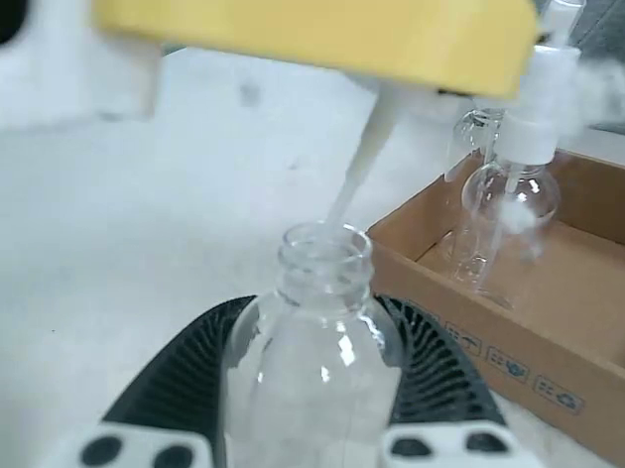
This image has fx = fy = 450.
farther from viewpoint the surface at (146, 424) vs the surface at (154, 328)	surface at (154, 328)
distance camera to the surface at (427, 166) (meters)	0.389
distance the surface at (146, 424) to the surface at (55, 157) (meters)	0.456
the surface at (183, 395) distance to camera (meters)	0.086
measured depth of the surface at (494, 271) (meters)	0.208
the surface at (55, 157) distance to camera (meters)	0.456
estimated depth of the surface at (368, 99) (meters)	0.512
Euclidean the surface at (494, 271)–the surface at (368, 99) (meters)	0.350
